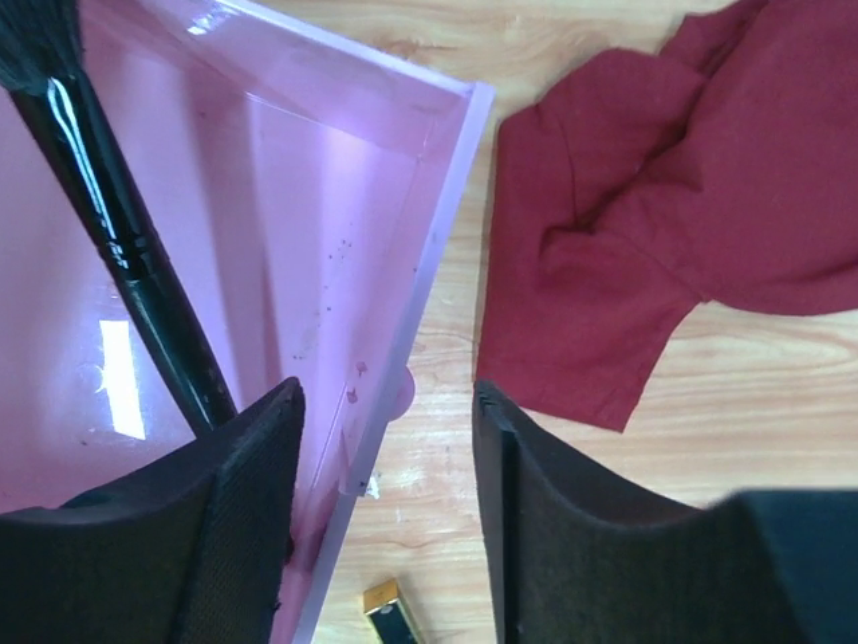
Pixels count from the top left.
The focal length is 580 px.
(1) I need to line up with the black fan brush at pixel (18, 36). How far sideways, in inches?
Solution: Left 2.8 inches
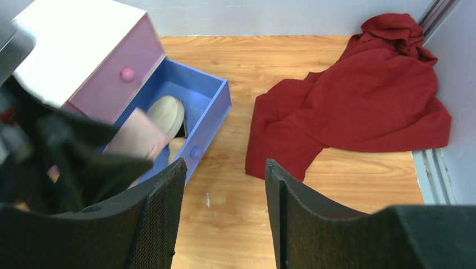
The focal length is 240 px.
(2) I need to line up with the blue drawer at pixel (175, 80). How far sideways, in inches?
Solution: Left 4.1 inches
